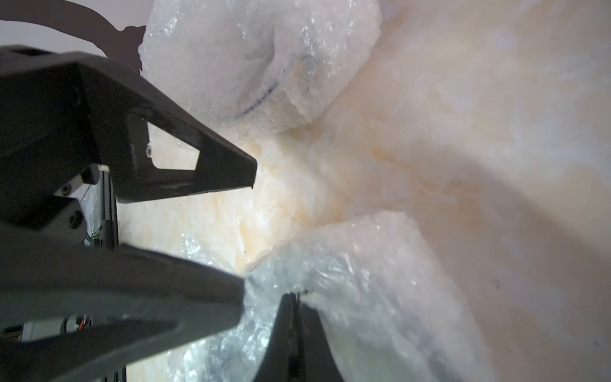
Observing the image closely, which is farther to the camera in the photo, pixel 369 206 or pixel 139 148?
pixel 369 206

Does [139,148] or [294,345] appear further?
[139,148]

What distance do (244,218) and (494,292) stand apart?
17.7 centimetres

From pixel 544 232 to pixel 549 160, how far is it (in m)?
0.03

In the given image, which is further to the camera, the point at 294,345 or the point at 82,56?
the point at 82,56

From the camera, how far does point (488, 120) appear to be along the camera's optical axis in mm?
115

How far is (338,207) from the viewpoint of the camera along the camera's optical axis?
0.499 feet

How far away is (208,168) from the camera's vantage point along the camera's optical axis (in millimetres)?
117

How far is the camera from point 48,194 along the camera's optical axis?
0.09 metres

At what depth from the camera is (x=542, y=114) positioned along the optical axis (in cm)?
10.4

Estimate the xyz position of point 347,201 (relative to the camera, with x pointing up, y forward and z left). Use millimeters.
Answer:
(-10, 150, -34)

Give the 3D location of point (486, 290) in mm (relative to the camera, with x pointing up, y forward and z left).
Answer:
(-46, 101, -88)

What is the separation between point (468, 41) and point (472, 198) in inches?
3.59

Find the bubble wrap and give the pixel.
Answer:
(357,264)

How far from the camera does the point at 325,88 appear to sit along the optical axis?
0.15 m

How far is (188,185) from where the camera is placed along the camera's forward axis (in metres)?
0.12

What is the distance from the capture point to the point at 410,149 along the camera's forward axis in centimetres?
13.4

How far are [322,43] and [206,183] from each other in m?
0.10
